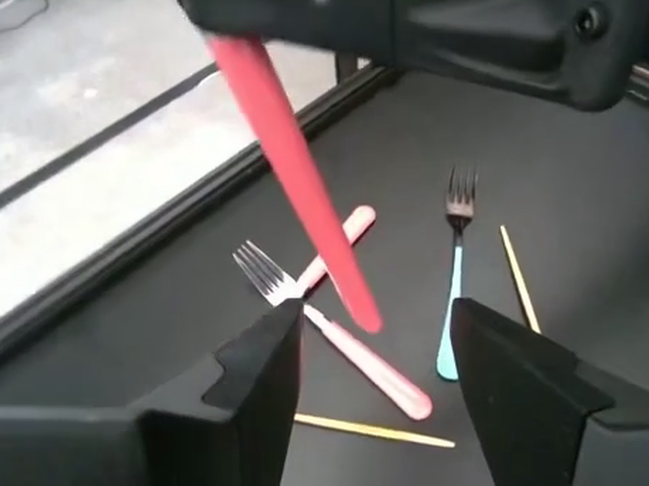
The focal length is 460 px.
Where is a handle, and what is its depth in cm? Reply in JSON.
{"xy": [406, 394], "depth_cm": 32.5}
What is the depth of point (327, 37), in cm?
7.9
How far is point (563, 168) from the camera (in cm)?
43.7
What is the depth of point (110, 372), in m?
0.353
